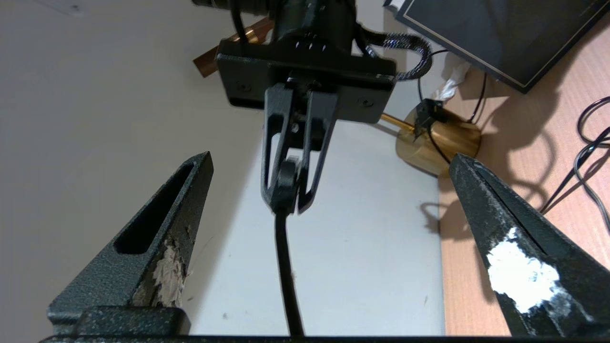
Of the spot at 77,251 and the spot at 396,283, which lies nearer to the camera? The spot at 77,251, it seems.
Camera distance of the spot at 340,281 (centimetres)? Estimated at 43.9 cm.
Of the two, the spot at 275,65 and the spot at 564,158, which one is farther back? Farther: the spot at 564,158
The spot at 152,271 is how far from the camera (centimetres)? That's 6.8 cm.
Check whether the distance from the camera to the spot at 204,126 exceeds 20 cm. yes
